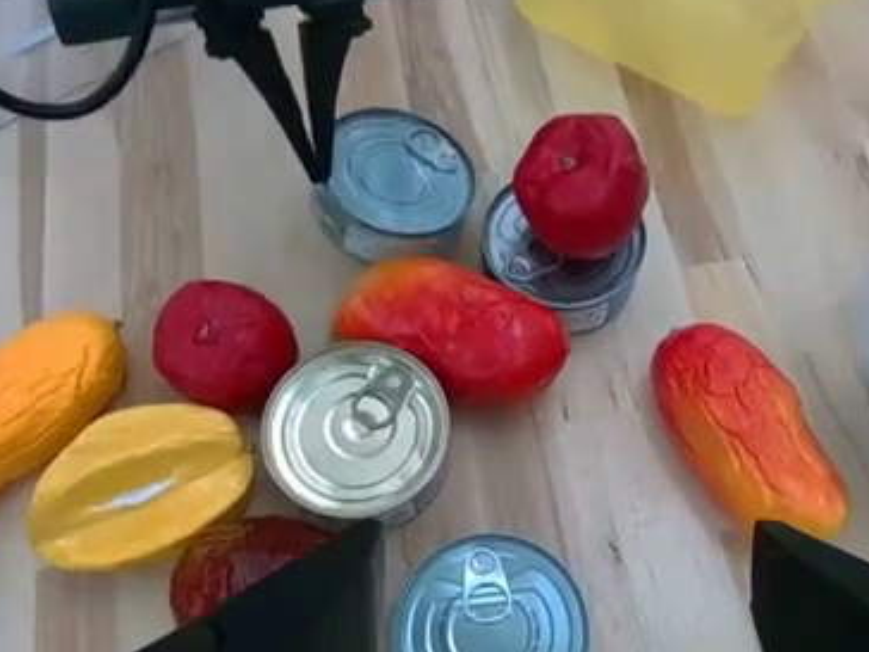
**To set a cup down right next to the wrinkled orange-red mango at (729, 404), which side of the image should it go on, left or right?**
right

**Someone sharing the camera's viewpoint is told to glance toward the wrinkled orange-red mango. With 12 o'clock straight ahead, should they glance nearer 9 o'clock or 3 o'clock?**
3 o'clock

